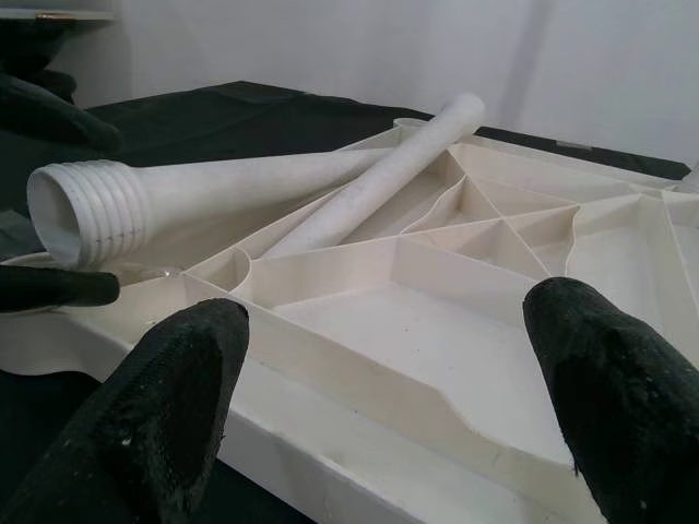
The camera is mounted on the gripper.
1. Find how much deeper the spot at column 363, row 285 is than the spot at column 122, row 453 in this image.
~193 mm
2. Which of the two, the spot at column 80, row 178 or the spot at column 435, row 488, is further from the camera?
The spot at column 80, row 178
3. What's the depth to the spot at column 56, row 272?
~159 mm
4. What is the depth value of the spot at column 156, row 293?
~199 mm
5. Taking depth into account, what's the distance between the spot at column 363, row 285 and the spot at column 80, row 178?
~145 mm
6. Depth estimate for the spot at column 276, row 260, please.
~216 mm
